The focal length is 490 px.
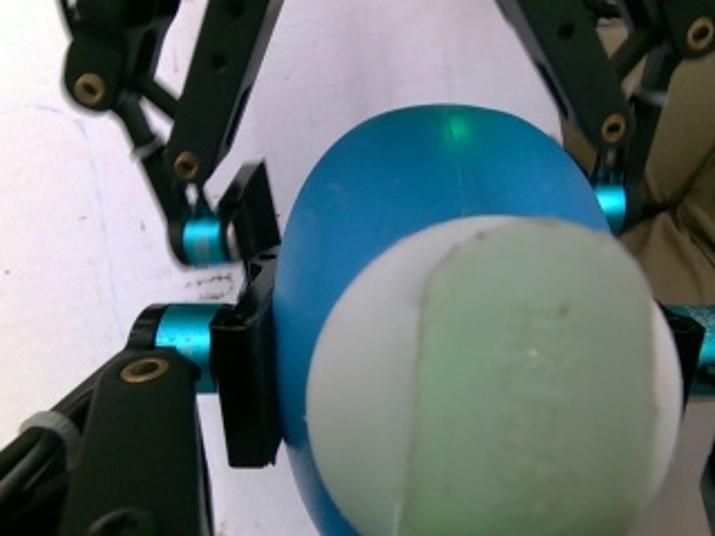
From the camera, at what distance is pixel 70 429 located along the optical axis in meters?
0.07

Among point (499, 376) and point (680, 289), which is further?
point (680, 289)

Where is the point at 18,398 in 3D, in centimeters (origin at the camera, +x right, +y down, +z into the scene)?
(-21.9, 8.5, 32.8)

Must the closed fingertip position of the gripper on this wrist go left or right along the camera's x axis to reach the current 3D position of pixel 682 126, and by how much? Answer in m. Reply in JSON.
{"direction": "right", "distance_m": 0.269}

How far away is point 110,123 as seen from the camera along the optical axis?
32.1cm

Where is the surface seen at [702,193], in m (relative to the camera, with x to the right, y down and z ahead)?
(0.316, -0.069, 0.420)

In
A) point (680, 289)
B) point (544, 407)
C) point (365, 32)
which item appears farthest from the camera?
point (680, 289)

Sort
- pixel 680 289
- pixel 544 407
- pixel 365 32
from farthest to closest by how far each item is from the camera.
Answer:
pixel 680 289
pixel 365 32
pixel 544 407

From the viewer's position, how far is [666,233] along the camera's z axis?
43.6 centimetres

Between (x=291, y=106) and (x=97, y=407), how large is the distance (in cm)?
27.5

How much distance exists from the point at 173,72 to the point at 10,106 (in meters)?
0.11

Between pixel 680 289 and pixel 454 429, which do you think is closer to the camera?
pixel 454 429

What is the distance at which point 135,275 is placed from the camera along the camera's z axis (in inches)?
12.67

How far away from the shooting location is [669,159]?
1.377 feet

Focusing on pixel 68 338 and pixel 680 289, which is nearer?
pixel 68 338

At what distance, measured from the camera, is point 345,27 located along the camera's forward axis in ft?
1.02

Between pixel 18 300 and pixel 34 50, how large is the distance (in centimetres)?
16.1

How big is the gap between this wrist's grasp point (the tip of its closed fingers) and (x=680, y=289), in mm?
397

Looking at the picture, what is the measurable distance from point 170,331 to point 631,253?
1.545 ft

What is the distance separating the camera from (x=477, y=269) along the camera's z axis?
0.05m

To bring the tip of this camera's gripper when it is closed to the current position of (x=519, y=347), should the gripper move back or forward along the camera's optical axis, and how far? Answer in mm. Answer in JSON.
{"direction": "back", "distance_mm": 61}

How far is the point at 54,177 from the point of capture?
1.064 feet

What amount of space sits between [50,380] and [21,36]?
222 millimetres

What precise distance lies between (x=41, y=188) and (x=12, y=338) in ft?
0.32

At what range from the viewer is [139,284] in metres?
0.32

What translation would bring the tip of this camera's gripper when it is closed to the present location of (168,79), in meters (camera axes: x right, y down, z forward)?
(-0.138, -0.128, 0.206)

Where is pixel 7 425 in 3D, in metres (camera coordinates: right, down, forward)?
(-0.226, 0.102, 0.329)
